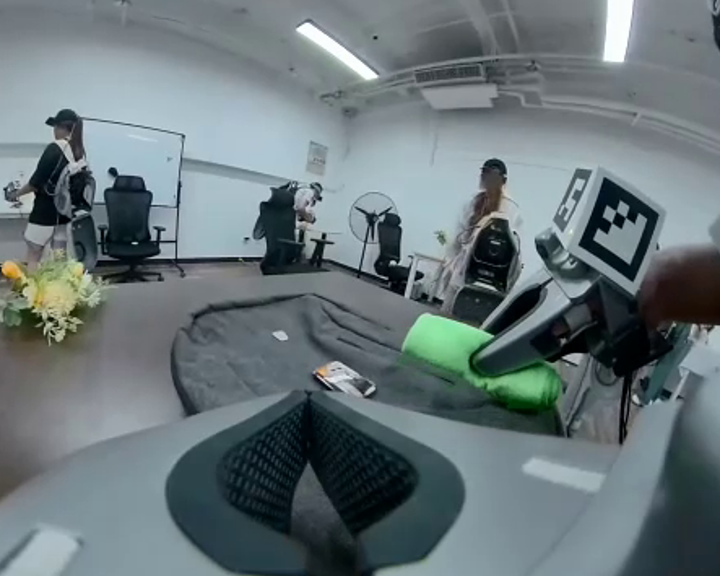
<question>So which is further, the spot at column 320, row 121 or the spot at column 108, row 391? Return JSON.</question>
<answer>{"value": "spot at column 320, row 121"}</answer>
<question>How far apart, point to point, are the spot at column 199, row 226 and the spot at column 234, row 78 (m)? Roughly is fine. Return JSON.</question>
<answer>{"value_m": 2.1}</answer>
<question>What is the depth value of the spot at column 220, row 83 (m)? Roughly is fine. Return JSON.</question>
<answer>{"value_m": 2.2}</answer>
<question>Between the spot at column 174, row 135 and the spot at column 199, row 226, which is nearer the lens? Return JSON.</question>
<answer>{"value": "spot at column 174, row 135"}</answer>
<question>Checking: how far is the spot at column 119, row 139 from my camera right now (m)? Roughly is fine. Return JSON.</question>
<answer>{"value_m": 1.5}</answer>
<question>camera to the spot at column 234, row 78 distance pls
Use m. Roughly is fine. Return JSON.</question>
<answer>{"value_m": 2.3}</answer>
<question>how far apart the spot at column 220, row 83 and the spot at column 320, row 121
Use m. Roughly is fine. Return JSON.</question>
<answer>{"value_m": 1.8}</answer>
